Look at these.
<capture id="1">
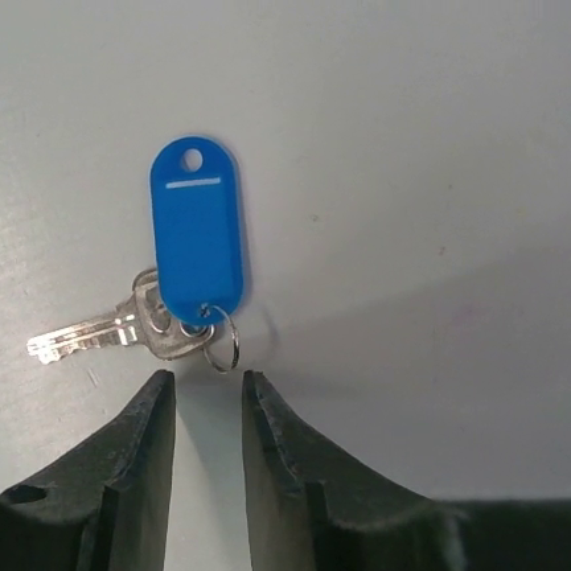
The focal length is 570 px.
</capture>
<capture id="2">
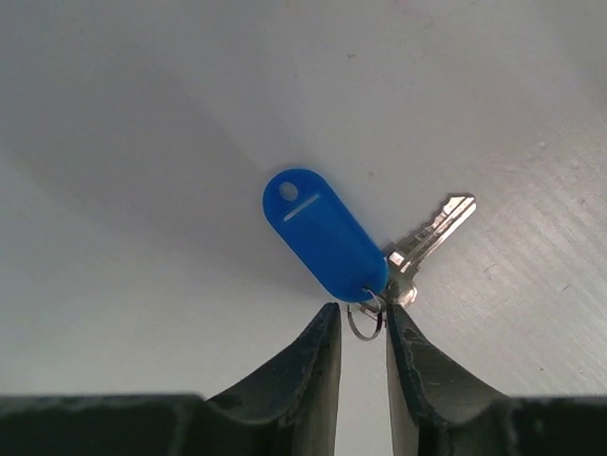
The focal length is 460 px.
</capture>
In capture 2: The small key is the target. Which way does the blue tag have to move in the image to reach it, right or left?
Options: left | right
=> right
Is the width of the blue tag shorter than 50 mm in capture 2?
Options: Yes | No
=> Yes
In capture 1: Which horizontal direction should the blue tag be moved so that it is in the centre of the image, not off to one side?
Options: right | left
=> right
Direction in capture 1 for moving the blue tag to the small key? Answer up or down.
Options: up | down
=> down
